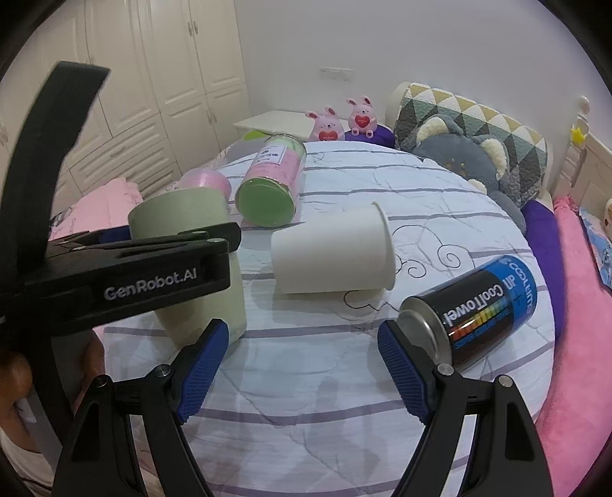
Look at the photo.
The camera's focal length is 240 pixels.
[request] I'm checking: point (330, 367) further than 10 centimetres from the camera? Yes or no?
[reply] yes
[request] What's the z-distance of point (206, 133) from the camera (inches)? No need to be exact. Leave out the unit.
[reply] 64
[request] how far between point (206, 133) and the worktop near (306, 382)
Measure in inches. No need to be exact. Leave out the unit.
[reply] 79
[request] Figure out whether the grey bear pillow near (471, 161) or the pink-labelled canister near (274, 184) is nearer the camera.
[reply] pink-labelled canister
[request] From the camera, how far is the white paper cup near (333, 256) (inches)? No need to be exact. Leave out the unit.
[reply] 7
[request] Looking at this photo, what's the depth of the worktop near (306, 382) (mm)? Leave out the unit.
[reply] 154
